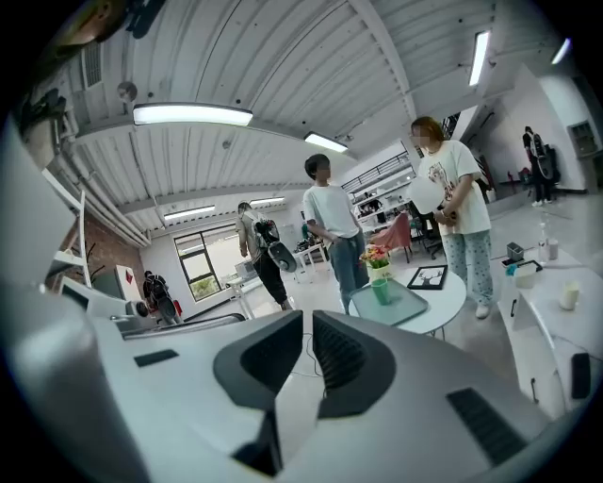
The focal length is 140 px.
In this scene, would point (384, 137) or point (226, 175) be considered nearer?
point (226, 175)

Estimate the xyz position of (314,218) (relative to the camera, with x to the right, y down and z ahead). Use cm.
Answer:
(7.1, -18.2, 118.3)

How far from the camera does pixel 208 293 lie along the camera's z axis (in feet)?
12.994

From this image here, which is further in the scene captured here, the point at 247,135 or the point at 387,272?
the point at 247,135

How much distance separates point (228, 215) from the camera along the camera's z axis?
4700mm

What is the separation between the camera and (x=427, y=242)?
2.335m

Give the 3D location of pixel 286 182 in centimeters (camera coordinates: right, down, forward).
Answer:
(-57.2, -174.7, 412.5)

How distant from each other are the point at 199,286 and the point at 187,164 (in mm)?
3702

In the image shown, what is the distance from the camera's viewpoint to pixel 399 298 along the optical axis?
491mm

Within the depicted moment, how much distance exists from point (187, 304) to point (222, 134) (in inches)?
178.65

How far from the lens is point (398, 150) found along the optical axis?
3382 millimetres

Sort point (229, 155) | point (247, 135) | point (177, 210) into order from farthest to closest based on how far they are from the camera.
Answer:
point (177, 210), point (229, 155), point (247, 135)

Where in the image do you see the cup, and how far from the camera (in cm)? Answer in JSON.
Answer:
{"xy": [380, 291], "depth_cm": 49.2}

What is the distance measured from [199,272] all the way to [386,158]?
6911 mm

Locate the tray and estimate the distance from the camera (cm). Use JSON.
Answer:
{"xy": [403, 307], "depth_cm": 42.8}

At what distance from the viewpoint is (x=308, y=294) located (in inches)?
103.33

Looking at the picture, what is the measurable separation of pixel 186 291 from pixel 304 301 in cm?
381.1

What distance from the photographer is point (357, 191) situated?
12.635ft

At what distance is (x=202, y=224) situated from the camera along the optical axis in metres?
4.108
